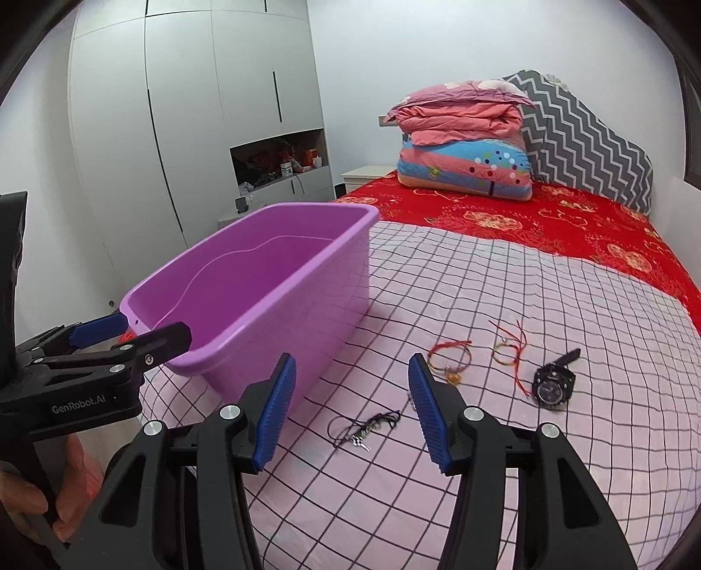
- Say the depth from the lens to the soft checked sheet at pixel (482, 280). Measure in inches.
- 21 inches
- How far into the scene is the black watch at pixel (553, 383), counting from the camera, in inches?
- 11 inches
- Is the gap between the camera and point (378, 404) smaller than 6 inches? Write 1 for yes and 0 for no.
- 0
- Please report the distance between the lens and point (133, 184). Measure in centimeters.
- 106 centimeters
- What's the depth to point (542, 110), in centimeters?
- 101 centimeters
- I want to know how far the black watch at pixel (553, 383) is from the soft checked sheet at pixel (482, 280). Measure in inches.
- 12 inches
